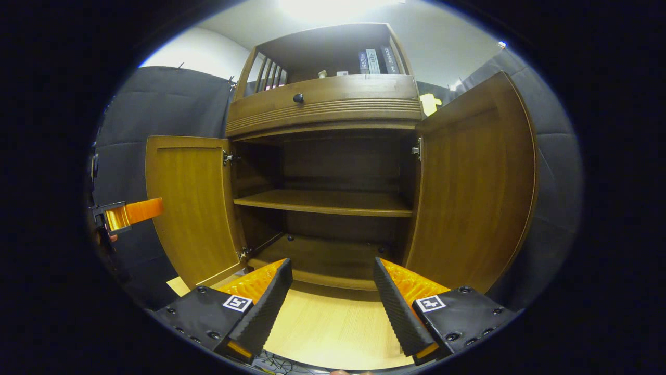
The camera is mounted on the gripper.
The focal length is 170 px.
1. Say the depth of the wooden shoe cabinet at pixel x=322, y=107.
29.8 centimeters
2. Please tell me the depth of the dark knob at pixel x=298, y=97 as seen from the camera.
29.5 centimeters
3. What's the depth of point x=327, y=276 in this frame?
41.5 centimeters
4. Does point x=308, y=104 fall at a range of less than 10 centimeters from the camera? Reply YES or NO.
NO
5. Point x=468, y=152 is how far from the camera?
12.5 centimeters
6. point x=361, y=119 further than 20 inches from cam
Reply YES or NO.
NO
